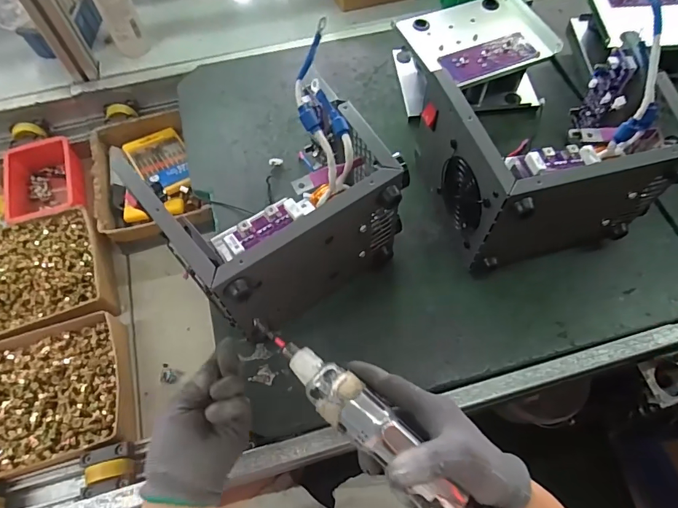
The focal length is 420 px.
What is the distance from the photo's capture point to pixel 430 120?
1.658 ft

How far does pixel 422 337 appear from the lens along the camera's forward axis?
485mm

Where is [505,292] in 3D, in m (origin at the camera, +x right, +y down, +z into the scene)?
(0.199, 0.047, 0.501)

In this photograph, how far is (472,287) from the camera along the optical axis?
1.654 ft

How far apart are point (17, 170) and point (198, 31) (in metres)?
0.374

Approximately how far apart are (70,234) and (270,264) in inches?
15.48

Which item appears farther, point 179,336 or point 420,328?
point 179,336

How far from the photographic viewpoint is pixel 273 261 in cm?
38.1

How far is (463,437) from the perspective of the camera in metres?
0.303

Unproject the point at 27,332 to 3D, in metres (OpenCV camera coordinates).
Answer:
(-0.396, 0.102, 0.541)

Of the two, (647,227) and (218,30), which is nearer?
(647,227)

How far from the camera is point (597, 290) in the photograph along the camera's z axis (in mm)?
510

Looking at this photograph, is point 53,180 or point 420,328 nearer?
point 420,328

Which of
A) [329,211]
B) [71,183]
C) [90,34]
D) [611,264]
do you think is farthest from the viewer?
[90,34]

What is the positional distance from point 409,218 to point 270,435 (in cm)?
31.2

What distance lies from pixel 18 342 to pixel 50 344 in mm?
42

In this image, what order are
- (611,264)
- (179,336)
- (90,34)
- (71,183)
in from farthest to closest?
(90,34) → (71,183) → (179,336) → (611,264)

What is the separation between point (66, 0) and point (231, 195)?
0.451 m

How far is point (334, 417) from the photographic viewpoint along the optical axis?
1.067 ft

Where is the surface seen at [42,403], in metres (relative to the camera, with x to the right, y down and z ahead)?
(-0.351, 0.178, 0.495)

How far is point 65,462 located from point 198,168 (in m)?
0.397

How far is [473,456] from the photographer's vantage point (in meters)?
0.289

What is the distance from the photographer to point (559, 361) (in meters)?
0.463
